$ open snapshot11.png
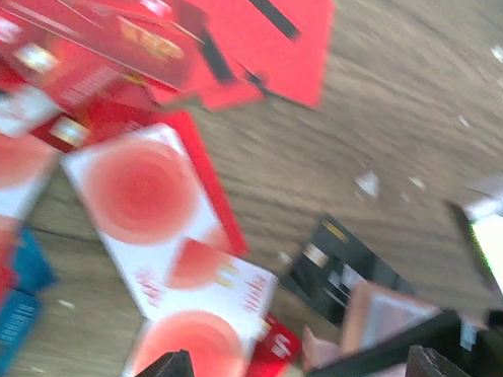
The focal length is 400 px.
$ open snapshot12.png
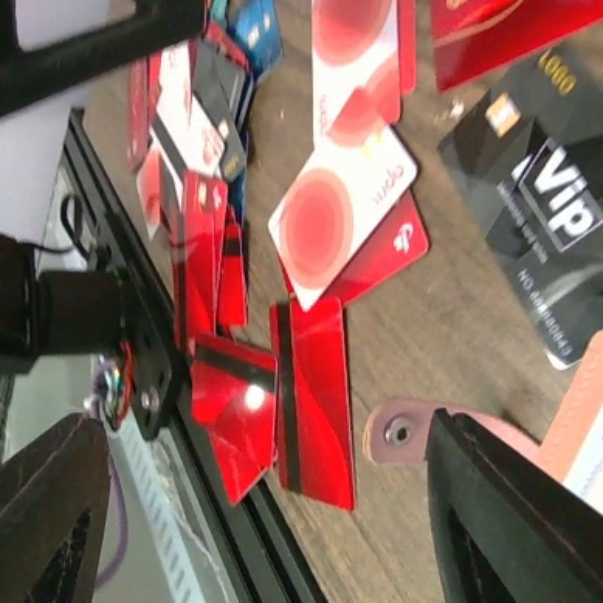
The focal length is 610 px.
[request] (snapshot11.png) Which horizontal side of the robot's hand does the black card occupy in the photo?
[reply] right
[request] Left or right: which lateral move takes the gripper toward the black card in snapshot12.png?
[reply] right
